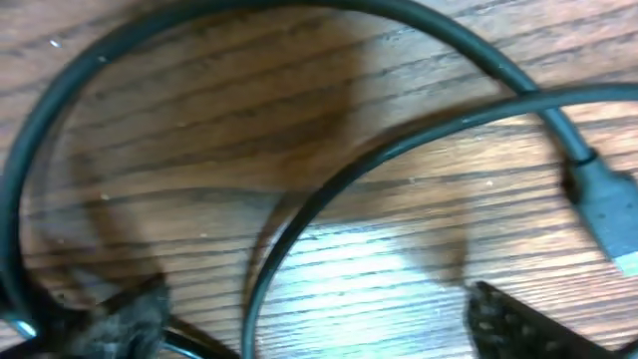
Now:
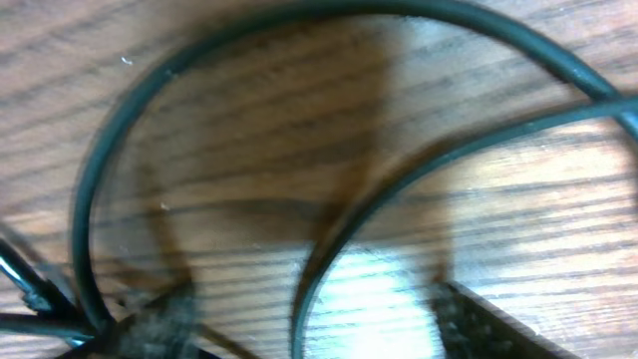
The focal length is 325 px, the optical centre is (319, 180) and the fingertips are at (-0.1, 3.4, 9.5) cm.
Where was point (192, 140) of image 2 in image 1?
[132, 127]
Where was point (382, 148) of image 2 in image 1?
[325, 138]
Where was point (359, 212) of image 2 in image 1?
[311, 200]
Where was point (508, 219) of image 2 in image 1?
[447, 208]
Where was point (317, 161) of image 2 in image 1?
[261, 149]
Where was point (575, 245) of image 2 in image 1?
[509, 231]
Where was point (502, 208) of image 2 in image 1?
[441, 197]
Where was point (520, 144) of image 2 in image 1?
[457, 136]
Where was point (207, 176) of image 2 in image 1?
[149, 164]
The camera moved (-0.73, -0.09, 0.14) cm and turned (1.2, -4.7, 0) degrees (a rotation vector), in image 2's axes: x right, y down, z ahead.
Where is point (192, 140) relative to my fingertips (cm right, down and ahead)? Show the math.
Same point in image 1: (132, 127)
Lens distortion: small
With the camera's turn undone = (132, 127) rotated by (-1.2, 4.7, 0) degrees = (166, 136)
Disparity in x = 166 − 192 = -26 px
Pixels from centre = 166 − 319 = -153 px
Depth = (focal length × move right − pixels from centre × move ahead) ÷ disparity = (325 × (-0.73) − (-153) × 0.14) ÷ (-26) = (-237.25 − (-21.42)) ÷ (-26) = -215.83 ÷ (-26) = 8.3 cm
Right of the camera = (x − centre x) × depth ÷ focal length = (192 − 319) × 8.3 ÷ 325 = -3.2 cm
Down from the camera = (y − centre y) × depth ÷ focal length = (140 − 180) × 8.3 ÷ 325 = -1.0 cm
From the fingertips = (right, down, depth) − fingertips = (-3.2, -1.0, 8.3) − (-0.1, 3.4, 9.5) = (-3.1, -4.4, -1.2) cm
Would the fingertips close on that exact spot? no
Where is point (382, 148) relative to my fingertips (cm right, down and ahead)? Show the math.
Same point in image 1: (325, 138)
Lens distortion: small
With the camera's turn undone = (325, 138) rotated by (-1.2, 4.7, 0) degrees = (352, 145)
Disparity in x = 352 − 382 = -30 px
Pixels from centre = 352 − 319 = 33 px
Depth = (focal length × move right − pixels from centre × move ahead) ÷ disparity = (325 × (-0.73) − 33 × 0.14) ÷ (-30) = (-237.25 − 4.62) ÷ (-30) = -241.87 ÷ (-30) = 8.1 cm
Right of the camera = (x − centre x) × depth ÷ focal length = (382 − 319) × 8.1 ÷ 325 = 1.6 cm
Down from the camera = (y − centre y) × depth ÷ focal length = (148 − 180) × 8.1 ÷ 325 = -0.8 cm
From the fingertips = (right, down, depth) − fingertips = (1.6, -0.8, 8.1) − (-0.1, 3.4, 9.5) = (1.7, -4.2, -1.4) cm
Would the fingertips close on that exact spot? no
